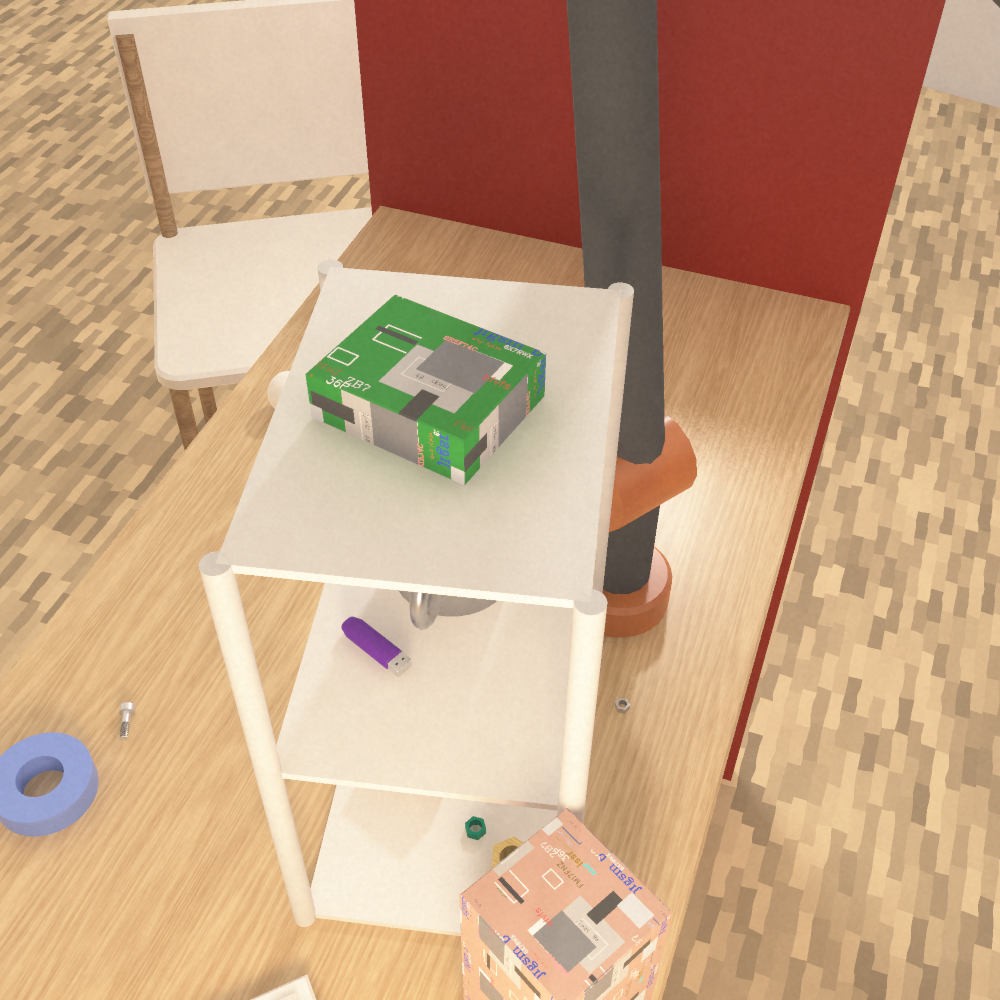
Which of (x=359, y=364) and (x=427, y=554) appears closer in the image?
(x=427, y=554)

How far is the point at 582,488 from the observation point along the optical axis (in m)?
0.551

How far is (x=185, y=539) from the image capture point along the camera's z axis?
39.06 inches

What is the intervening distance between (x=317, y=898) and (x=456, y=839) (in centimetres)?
9.8

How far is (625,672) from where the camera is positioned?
901mm

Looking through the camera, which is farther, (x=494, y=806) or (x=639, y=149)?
(x=494, y=806)

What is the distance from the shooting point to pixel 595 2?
630 mm

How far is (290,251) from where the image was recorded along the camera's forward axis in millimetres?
2069

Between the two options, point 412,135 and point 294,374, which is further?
point 412,135

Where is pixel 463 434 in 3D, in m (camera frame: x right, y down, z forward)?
(-0.016, -0.029, 0.533)

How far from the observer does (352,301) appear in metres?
0.648

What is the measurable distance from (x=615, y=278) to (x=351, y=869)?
1.366 ft

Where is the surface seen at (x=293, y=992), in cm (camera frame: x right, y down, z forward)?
(-12.4, 29.6, 72.1)

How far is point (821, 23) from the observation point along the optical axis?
103.6cm

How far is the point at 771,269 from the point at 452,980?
779 mm

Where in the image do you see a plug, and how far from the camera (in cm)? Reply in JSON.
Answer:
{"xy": [376, 645], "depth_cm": 68.7}

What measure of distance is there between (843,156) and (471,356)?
2.236 feet

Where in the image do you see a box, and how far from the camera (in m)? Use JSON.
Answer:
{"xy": [427, 387], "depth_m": 0.555}

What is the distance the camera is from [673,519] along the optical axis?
1010 mm
